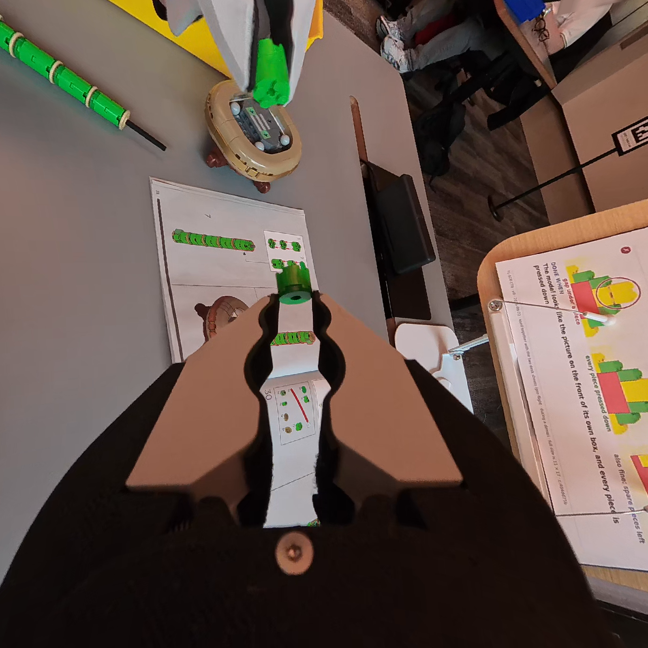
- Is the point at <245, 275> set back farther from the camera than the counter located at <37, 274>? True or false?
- True
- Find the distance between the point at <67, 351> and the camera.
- Approx. 213 mm
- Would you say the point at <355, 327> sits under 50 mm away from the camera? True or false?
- False
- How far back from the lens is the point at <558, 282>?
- Approx. 341 mm
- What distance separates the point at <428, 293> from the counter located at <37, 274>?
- Approx. 497 mm
